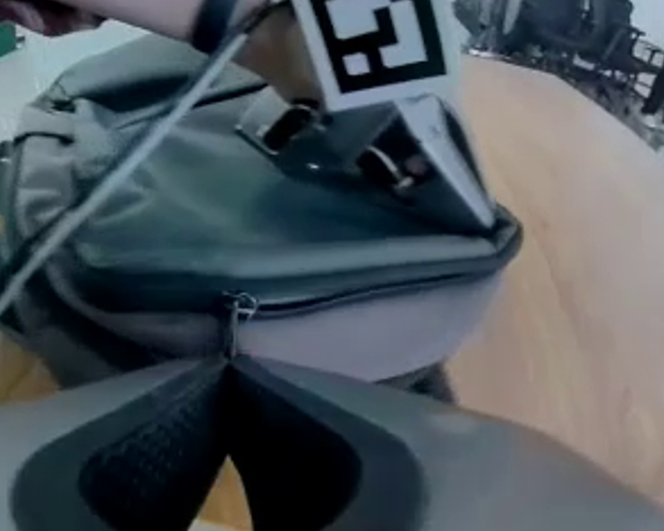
Going by depth from the camera, is the spot at pixel column 545, row 191 the nearer one relative to the spot at pixel column 440, row 64?
no
How far off is the spot at pixel column 332, row 35 from whoever took this picture?
Looks like 14.2 centimeters.
depth from camera for the spot at pixel column 499, row 96
The camera is 62.1 centimeters from the spot at pixel column 499, row 96.
